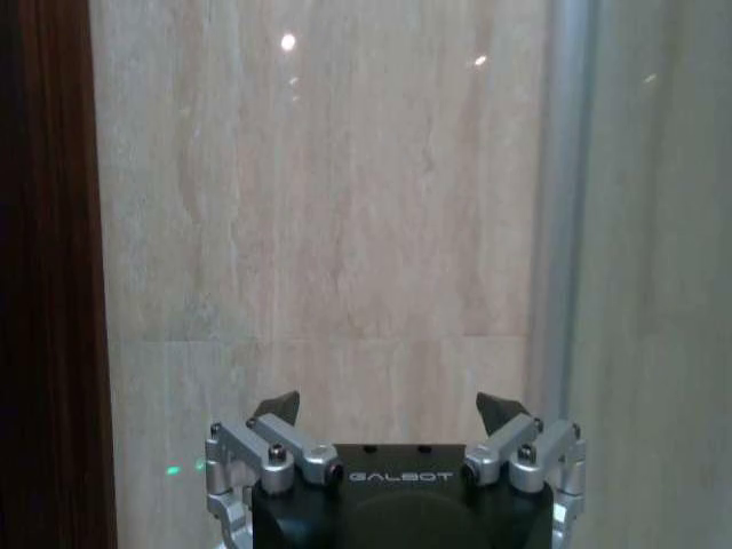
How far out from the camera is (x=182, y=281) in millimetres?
434

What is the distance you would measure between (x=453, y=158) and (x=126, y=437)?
469mm

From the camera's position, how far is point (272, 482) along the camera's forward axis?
125 mm

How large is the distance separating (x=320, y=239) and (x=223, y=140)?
13.9 cm

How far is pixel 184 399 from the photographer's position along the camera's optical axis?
0.448 meters

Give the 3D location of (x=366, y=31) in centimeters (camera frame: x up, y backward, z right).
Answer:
(21.6, -43.0, -0.5)

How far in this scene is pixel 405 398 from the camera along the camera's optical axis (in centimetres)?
48.0

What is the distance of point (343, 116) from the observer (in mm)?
437

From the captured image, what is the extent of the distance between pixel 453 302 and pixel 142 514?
0.434 meters

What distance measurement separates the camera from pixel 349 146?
44.1cm

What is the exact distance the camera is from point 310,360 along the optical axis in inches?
18.22

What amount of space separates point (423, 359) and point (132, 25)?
43.9cm

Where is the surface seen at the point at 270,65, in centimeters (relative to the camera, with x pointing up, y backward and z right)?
(18.2, -42.2, -11.4)

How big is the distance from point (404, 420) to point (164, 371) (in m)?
0.298

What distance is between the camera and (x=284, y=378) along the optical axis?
46.2cm

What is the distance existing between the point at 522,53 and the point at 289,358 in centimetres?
39.8

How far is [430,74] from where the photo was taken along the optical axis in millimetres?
443

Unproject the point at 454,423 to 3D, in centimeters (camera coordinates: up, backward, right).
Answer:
(-14.2, -49.1, 11.1)
